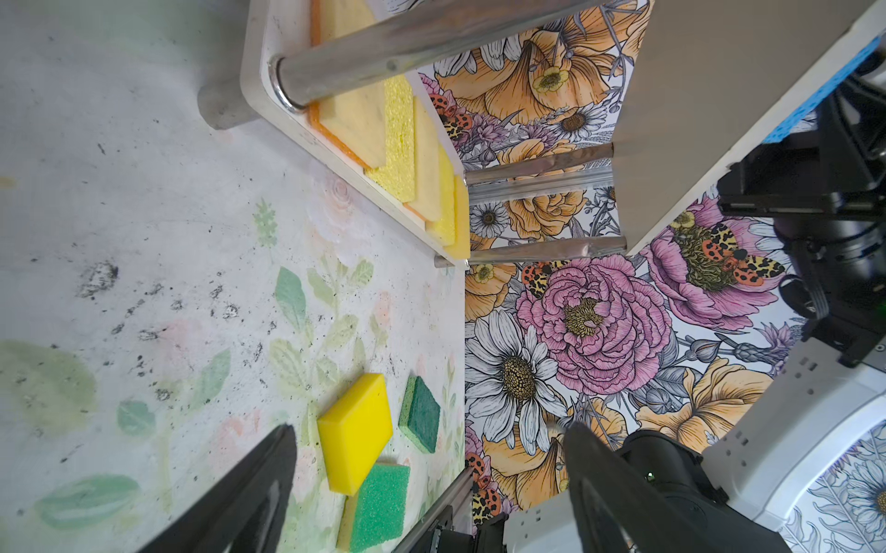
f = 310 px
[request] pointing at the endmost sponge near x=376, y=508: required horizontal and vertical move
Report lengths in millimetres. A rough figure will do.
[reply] 60 mm left and 276 mm down
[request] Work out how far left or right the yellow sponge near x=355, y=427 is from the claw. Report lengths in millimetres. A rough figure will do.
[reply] 74 mm left
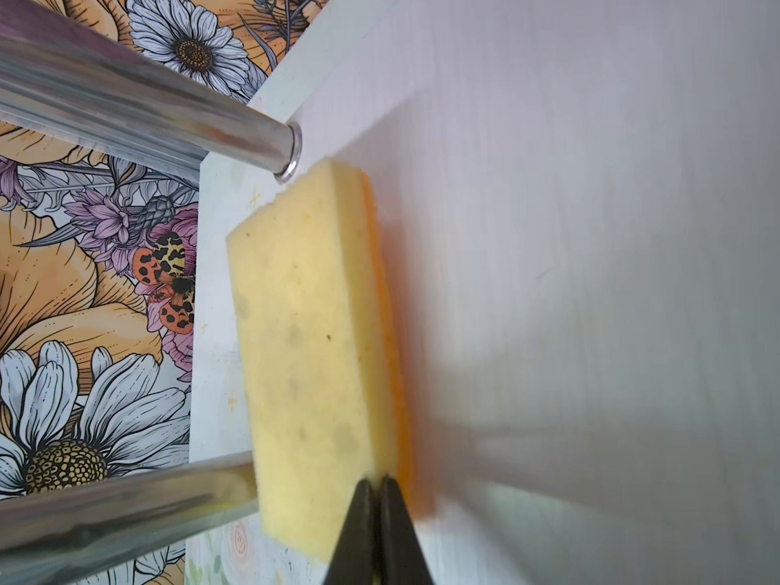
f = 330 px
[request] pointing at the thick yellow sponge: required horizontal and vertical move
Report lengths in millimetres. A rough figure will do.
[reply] 16 mm left and 13 mm up
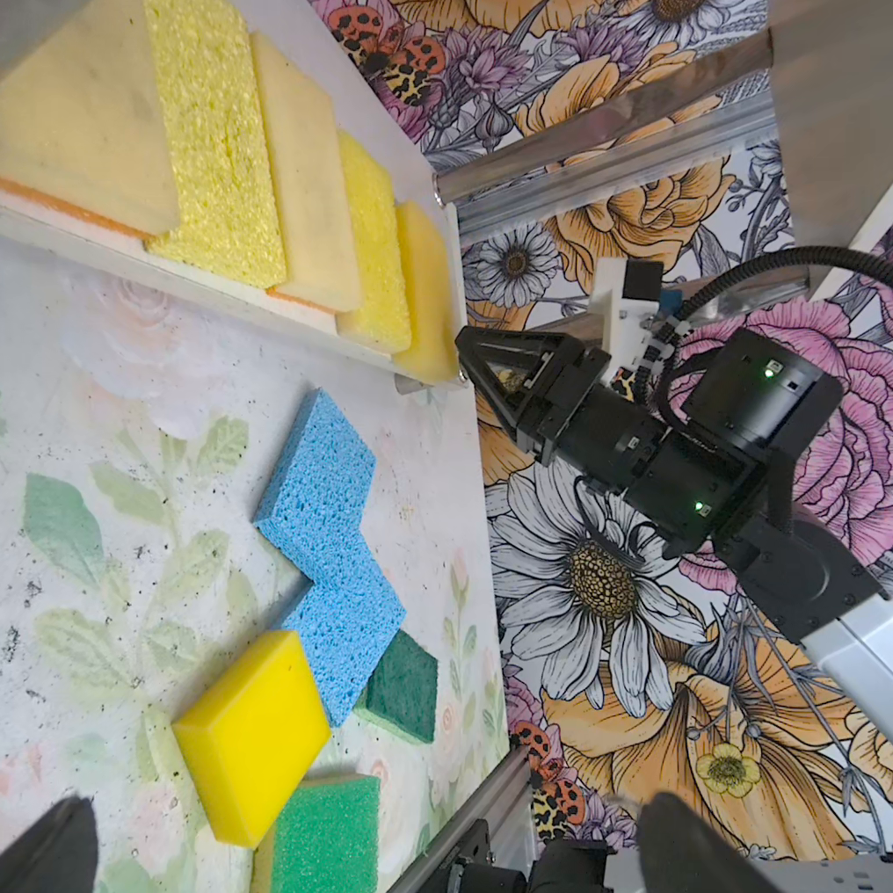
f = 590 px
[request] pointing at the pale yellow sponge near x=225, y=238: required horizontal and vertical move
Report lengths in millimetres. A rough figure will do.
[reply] 63 mm left and 66 mm up
